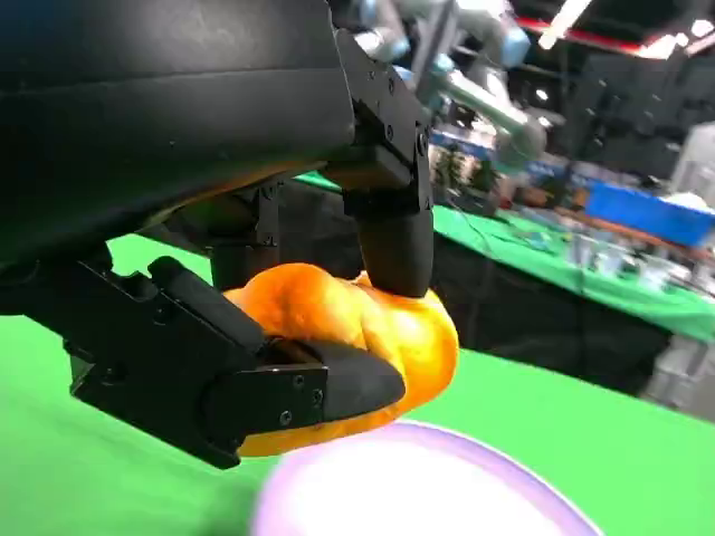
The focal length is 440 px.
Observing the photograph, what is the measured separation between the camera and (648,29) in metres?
3.048

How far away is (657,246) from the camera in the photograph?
0.889 meters

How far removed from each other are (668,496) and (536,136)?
134.6 centimetres

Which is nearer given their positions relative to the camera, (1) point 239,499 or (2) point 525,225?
(1) point 239,499

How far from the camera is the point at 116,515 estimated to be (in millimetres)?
207

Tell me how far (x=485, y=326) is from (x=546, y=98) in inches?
123.83

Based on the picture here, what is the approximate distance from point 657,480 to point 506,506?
0.596ft

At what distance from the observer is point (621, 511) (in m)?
0.306

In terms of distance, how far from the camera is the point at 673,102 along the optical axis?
2337 millimetres

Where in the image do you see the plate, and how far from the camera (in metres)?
(425, 486), 0.272 metres

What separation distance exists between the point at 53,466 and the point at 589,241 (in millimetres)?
907

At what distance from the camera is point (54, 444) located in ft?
0.776

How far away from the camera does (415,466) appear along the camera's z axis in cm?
28.3

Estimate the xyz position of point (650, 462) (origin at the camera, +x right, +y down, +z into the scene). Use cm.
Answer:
(25.3, 17.1, 38.3)

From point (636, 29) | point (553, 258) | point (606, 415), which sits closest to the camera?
point (606, 415)

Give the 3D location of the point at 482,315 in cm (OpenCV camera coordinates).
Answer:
(24.3, 9.5, 90.4)

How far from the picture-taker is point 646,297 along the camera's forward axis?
82.1cm

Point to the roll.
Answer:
(358, 341)

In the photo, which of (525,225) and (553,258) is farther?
(525,225)
